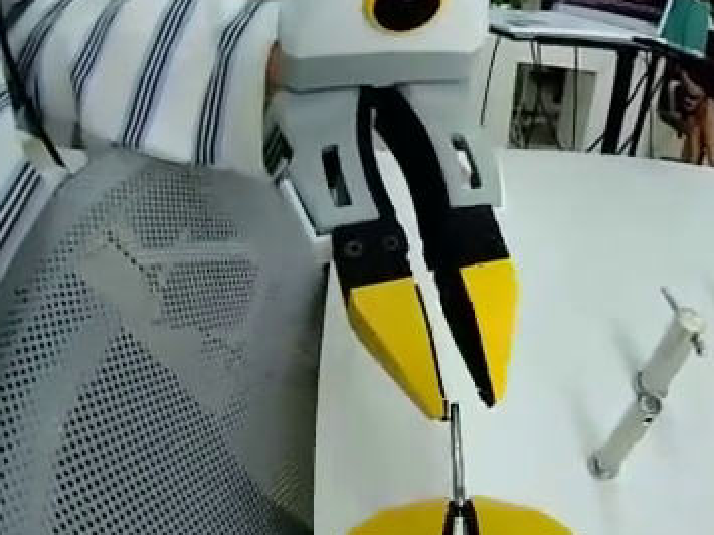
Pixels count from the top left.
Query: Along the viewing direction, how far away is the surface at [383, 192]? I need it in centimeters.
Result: 14.9
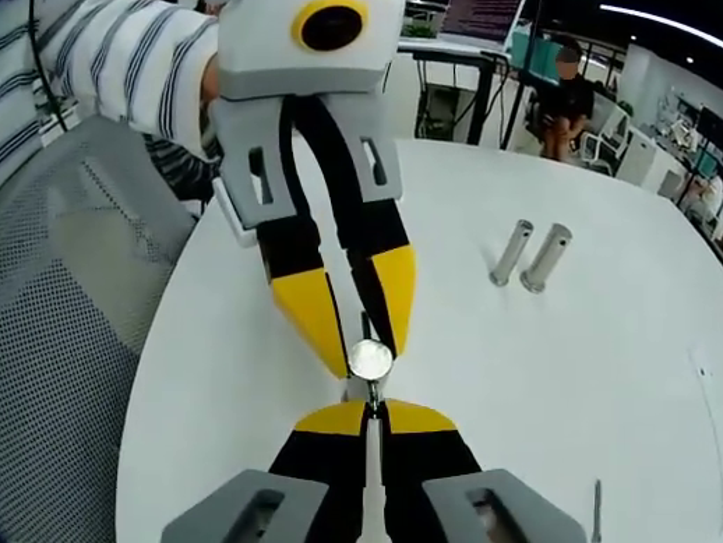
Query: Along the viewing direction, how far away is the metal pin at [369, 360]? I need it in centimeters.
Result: 12.1
